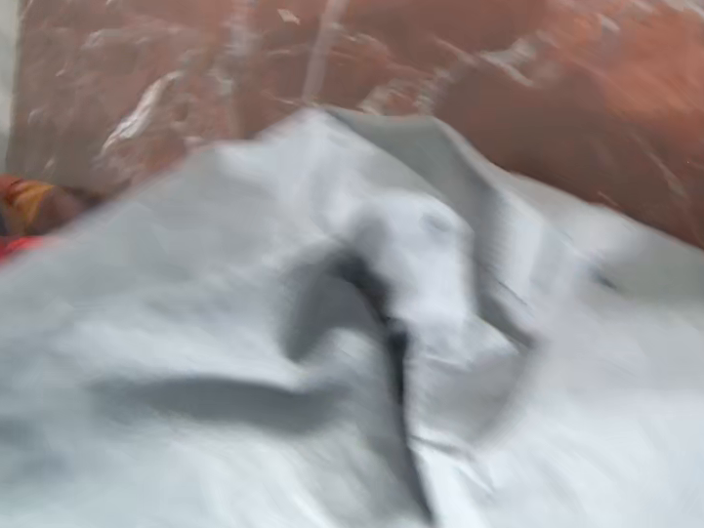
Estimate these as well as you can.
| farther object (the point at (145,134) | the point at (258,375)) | point at (145,134) |
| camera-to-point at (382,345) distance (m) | 0.260 |
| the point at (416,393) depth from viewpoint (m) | 0.242 |
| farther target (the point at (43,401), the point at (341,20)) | point at (341,20) |
